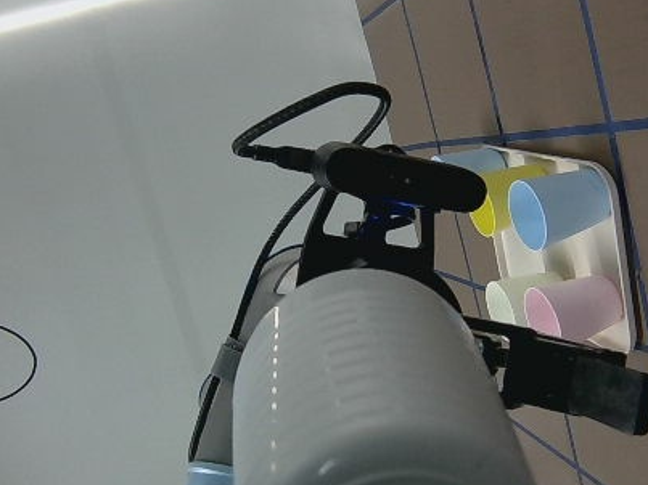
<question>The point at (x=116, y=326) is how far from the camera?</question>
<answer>It's roughly 68 in from the lens.</answer>
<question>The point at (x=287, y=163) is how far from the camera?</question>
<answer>It's roughly 14 in from the lens.</answer>
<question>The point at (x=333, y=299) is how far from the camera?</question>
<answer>It's roughly 7 in from the lens.</answer>
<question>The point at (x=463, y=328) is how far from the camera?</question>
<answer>It's roughly 7 in from the lens.</answer>
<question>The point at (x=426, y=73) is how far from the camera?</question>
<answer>It's roughly 45 in from the lens.</answer>
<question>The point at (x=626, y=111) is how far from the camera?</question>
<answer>It's roughly 27 in from the lens.</answer>
